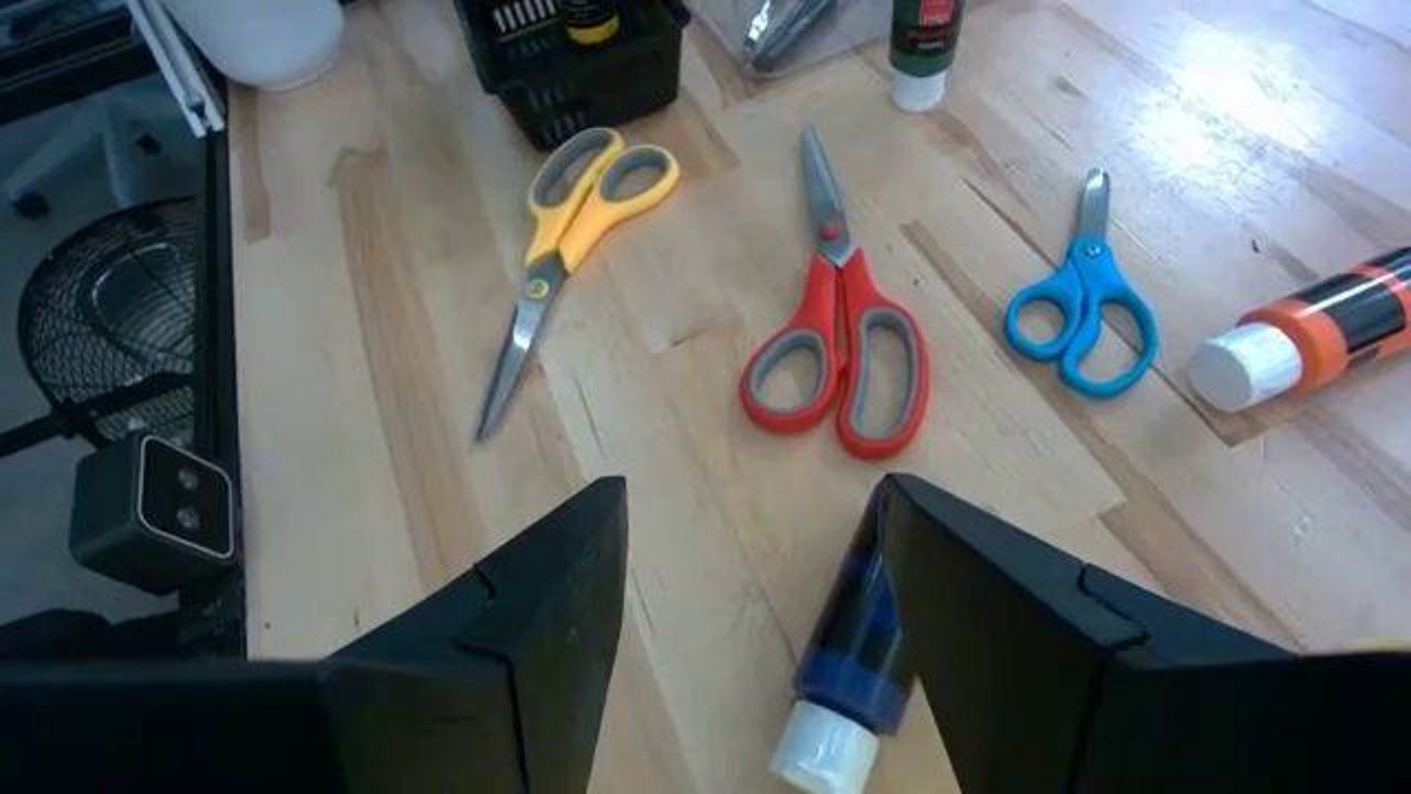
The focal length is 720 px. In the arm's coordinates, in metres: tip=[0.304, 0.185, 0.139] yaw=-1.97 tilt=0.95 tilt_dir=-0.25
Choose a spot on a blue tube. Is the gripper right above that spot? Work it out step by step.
Blue tube: at (854, 662)
Spot straight below the gripper: (825, 678)
Offset right in the image ~ 0.008 m
Offset up in the image ~ 0.003 m
Image right, in the arm's axes = (cos(yaw), sin(yaw)) = (cos(-1.97), sin(-1.97)) = (-0.389, -0.921)
Image up, in the arm's axes = (-sin(yaw), cos(yaw)) = (0.921, -0.389)
Move = offset right * image right + offset up * image up = 0.008 * (-0.389, -0.921) + 0.003 * (0.921, -0.389) = (0.000, -0.009) m
Goal = tip + move = (0.304, 0.185) + (0.000, -0.009) = (0.304, 0.176) m
Distance to move = sqrt(0.000**2 + (-0.009)**2) = 0.009 m
Lined up (within 0.02 m)? 0.009 < 0.02, so yes
